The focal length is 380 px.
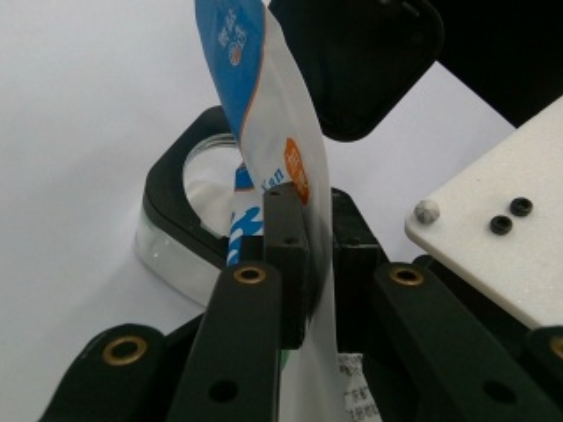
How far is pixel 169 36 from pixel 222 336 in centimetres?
31.0

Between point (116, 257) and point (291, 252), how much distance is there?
17.1cm

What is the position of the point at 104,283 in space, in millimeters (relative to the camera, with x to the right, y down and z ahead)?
(-100, 41, 211)

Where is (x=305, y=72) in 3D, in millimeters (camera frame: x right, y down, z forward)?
(11, -66, 183)

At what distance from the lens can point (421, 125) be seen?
389mm

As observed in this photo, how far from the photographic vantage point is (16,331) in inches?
7.28

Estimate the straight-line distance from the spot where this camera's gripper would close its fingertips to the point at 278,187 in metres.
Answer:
0.01

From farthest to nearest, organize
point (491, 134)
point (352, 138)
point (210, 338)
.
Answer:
point (491, 134), point (352, 138), point (210, 338)

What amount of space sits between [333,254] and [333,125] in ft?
0.41

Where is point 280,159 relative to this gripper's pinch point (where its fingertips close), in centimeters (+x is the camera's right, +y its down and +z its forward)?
(-0.6, -1.7, 0.2)

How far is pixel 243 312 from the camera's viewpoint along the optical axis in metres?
0.06

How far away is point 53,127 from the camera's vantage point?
23.8 centimetres

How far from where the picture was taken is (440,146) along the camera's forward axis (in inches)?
15.22

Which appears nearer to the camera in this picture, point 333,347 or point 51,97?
point 333,347

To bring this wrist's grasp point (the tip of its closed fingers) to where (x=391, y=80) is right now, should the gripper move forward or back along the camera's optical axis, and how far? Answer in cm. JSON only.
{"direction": "forward", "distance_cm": 5.8}

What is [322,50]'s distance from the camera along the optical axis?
174 millimetres

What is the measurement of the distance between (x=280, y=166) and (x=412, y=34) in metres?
0.09

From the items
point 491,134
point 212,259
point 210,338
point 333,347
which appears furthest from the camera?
point 491,134

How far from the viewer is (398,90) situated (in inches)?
6.79

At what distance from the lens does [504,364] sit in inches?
2.14

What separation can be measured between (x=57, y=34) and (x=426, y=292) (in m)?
0.31

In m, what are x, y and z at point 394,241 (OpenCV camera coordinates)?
(0.091, 0.025, 0.310)

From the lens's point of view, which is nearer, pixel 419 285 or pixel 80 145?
pixel 419 285

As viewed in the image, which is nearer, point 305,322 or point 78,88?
point 305,322

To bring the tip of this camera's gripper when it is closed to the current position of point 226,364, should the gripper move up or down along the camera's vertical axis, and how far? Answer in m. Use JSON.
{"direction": "down", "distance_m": 0.020}

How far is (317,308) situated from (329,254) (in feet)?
0.05

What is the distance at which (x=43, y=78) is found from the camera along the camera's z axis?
249 millimetres
